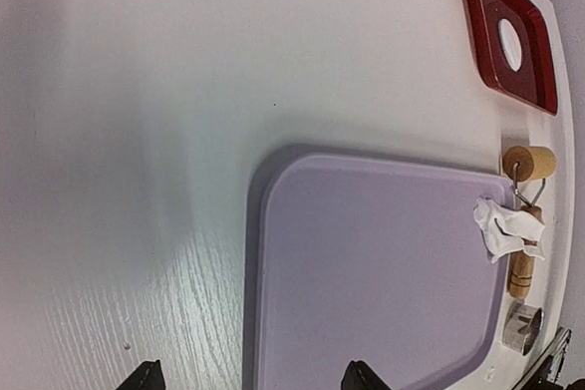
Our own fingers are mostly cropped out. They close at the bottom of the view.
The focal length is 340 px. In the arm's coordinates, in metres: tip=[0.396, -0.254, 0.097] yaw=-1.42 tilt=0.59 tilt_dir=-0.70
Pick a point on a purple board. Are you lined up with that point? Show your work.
Purple board: pixel (378, 274)
Going straight down, the gripper lands at: (181, 289)
Error right in the picture ≈ 0.140 m
Error up in the picture ≈ -0.009 m (measured parallel to the ground, though from here the point appears above the landing spot)
Picture right, in the arm's axes = (cos(yaw), sin(yaw)) = (cos(-1.42), sin(-1.42)) = (0.150, -0.989)
Picture up, in the arm's axes = (-sin(yaw), cos(yaw)) = (0.989, 0.150)
Move = error right × picture right + error up × picture up = 0.140 × (0.150, -0.989) + (-0.009) × (0.989, 0.150) = (0.012, -0.140) m
Goal = tip + move = (0.396, -0.254) + (0.012, -0.140) = (0.408, -0.394) m
Length of the move = √(0.012² + (-0.140)²) = 0.141 m
Lined up (within 0.02 m)? 0.141 ≥ 0.02, so no
